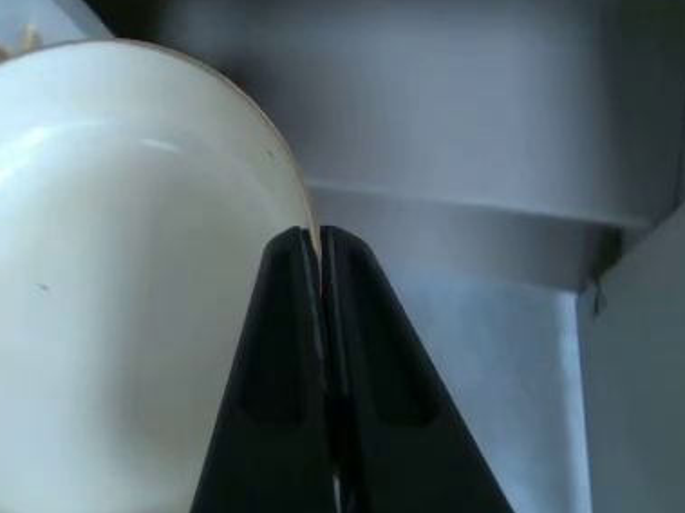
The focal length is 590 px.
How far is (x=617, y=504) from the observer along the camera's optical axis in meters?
0.632

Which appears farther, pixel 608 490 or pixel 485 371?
pixel 485 371

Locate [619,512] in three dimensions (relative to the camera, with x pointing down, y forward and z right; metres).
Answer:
(0.257, 0.625, 0.275)

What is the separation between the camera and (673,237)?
19.33 inches

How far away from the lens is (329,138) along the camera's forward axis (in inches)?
23.47

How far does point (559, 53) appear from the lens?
0.556m

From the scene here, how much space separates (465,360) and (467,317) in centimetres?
6.7

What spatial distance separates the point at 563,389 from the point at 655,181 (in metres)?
0.445

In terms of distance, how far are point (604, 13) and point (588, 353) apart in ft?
1.286

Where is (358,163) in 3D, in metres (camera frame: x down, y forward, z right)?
(-0.091, 0.586, 0.014)

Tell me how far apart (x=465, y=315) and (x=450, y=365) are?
0.270 feet

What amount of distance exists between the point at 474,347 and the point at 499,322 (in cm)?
5.5

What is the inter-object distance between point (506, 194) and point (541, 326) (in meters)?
0.429

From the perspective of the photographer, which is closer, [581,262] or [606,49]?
[606,49]

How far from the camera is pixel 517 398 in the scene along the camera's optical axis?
899 millimetres

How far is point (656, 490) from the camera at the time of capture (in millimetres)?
523

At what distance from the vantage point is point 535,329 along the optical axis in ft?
3.028

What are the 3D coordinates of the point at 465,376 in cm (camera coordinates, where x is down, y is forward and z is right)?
(18.2, 92.0, 18.2)

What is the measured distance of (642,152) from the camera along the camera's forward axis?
0.537m

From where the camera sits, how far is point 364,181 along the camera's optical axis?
0.583m
